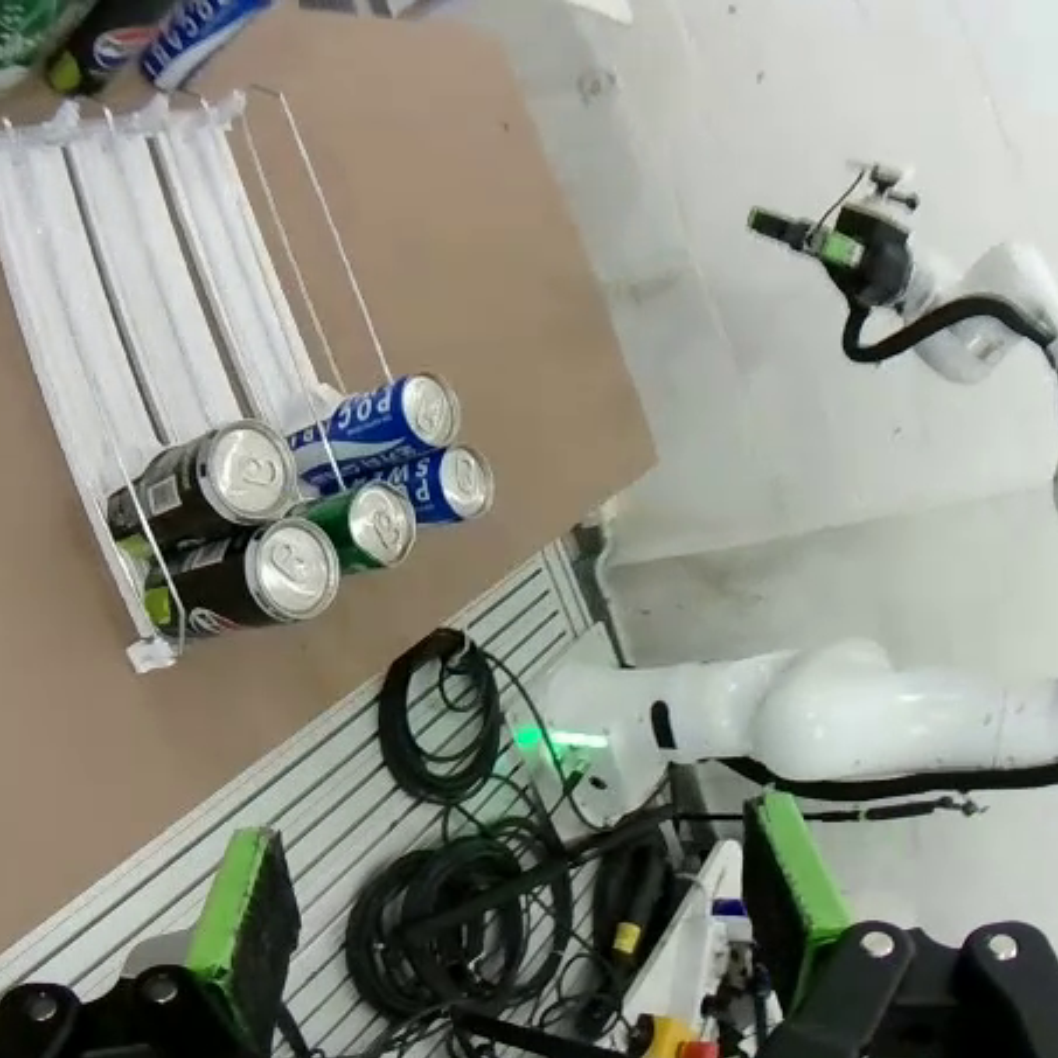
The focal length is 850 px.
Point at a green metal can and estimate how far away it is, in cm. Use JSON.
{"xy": [367, 519], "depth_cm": 48.2}
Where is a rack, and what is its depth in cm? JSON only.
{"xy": [155, 316], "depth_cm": 52.2}
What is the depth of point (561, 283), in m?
0.933
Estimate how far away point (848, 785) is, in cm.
77.8
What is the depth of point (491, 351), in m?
0.817
